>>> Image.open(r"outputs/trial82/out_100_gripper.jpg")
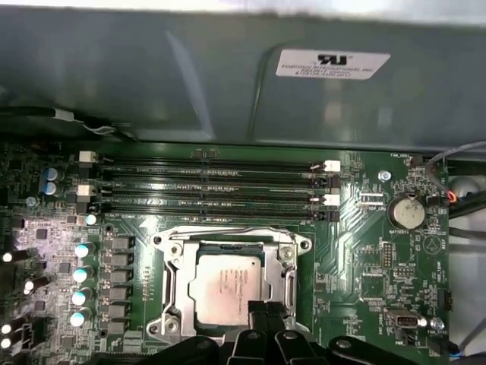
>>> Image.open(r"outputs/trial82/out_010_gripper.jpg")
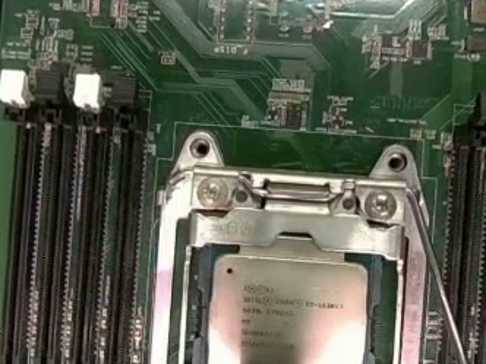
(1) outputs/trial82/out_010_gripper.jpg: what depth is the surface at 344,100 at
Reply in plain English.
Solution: I'd say 166 mm.
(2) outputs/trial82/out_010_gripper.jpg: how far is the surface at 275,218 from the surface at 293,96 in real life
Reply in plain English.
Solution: About 35 mm.
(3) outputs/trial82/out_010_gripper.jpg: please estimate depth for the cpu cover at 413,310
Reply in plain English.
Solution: Approximately 163 mm.
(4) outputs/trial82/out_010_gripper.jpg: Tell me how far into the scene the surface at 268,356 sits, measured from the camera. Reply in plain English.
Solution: Roughly 159 mm from the viewpoint.
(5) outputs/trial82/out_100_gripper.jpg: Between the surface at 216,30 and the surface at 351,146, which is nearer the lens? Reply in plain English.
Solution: Looks like the surface at 216,30.
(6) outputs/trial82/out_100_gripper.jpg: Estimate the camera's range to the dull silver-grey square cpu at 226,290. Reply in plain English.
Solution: 184 mm, roughly.
